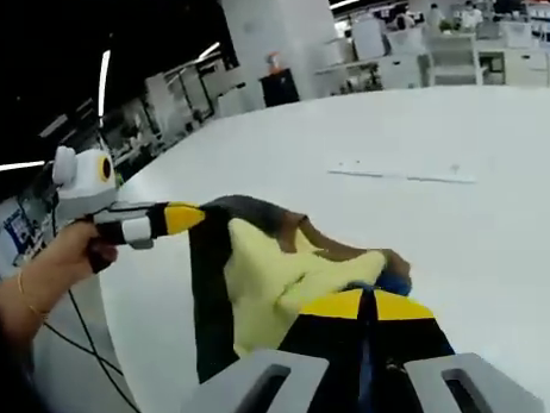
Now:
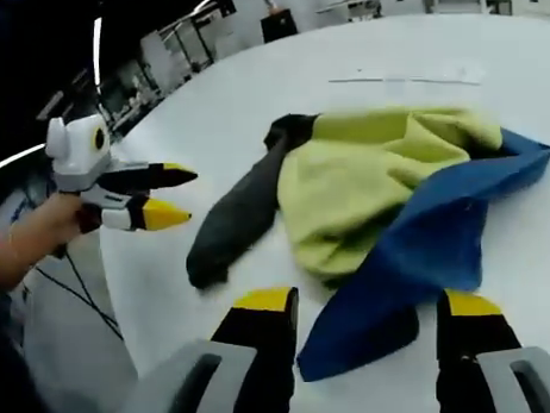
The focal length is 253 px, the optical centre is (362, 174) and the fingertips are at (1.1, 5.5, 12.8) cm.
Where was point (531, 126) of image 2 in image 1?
[522, 229]
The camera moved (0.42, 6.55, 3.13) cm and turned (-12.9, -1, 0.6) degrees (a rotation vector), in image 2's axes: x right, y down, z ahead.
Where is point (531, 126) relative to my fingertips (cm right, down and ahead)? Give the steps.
In image 1: (522, 229)
Lens distortion: too large to triangulate
Depth by eye: about 25.1 cm
Right of the camera: about 20.3 cm
Down from the camera: about -5.7 cm
From the fingertips = (right, down, depth) - fingertips = (20.3, -5.7, 25.1) - (1.1, 5.5, 12.8) = (19.2, -11.2, 12.3) cm
Would closing now pinch that exact spot? no
